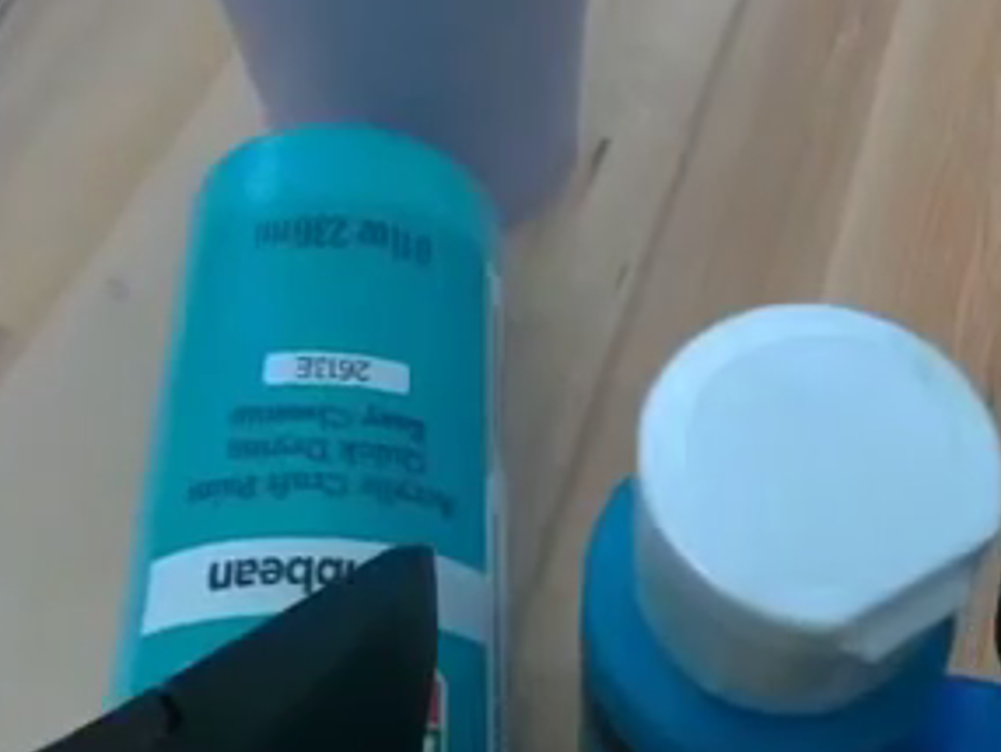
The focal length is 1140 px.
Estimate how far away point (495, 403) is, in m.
0.160
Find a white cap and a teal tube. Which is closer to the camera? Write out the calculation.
White cap: at (824, 459), depth ≈ 8.1 cm
Teal tube: at (327, 407), depth ≈ 13.9 cm
Depths: 8.1 < 13.9
Answer: white cap
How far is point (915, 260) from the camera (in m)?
0.217
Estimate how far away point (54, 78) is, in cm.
23.1
